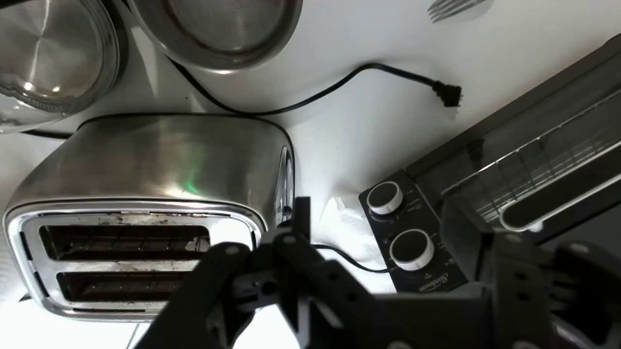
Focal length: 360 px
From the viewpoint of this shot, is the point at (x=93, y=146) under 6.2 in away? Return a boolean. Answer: False
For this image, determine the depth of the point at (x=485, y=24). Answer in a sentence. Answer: From the look of it, the point at (x=485, y=24) is 16.6 in from the camera.
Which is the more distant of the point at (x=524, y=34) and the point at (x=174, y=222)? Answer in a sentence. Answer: Of the two, the point at (x=524, y=34) and the point at (x=174, y=222), the farther is the point at (x=524, y=34).
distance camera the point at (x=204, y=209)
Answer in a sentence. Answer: In camera coordinates, the point at (x=204, y=209) has a depth of 11.3 in.
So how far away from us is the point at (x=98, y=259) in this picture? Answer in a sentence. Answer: In this image, the depth of the point at (x=98, y=259) is roughly 12.3 in.
